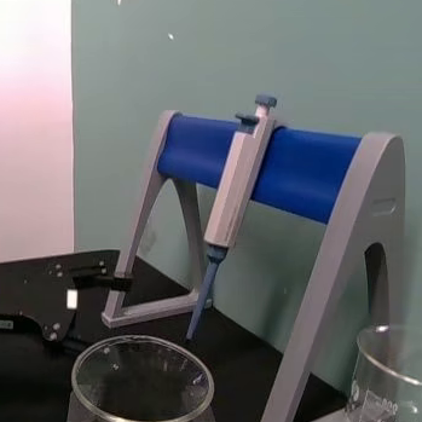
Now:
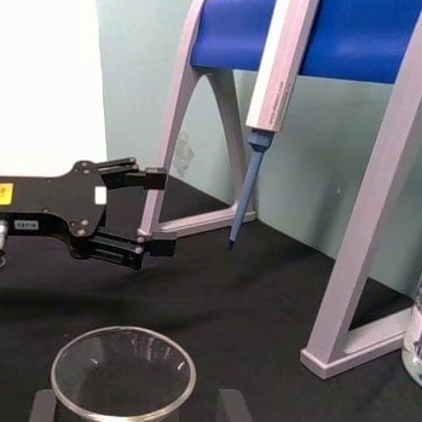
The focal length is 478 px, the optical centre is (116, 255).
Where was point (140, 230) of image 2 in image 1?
[104, 314]
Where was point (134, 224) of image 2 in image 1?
[98, 307]
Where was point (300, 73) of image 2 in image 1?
[252, 198]
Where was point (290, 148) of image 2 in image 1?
[244, 247]
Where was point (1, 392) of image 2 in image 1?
out of view
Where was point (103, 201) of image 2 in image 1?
[74, 305]
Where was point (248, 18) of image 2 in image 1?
[209, 142]
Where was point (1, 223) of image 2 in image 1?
out of view
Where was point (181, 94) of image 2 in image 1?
[148, 196]
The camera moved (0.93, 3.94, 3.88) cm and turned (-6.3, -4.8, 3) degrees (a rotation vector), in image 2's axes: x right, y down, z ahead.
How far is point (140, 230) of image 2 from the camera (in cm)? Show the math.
Same point in image 1: (104, 314)
Lens distortion: small
Corrected for the turn = (104, 314) rotated by (6.3, 4.8, -3) degrees = (146, 261)
Disparity in y = 261 - 230 = 31 px
Pixels from centre = 261 - 255 = 6 px
Depth = (focal length * move down - pixels from centre * move ahead) / disparity = (478 * 3.94 - 6 * 3.88) / 31 = (1883.32 - 23.28) / 31 = 1860.04 / 31 = 60.0 cm
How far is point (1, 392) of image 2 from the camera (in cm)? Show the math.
Same point in image 1: out of view, so can't triangulate
Depth ~ 35.9 cm
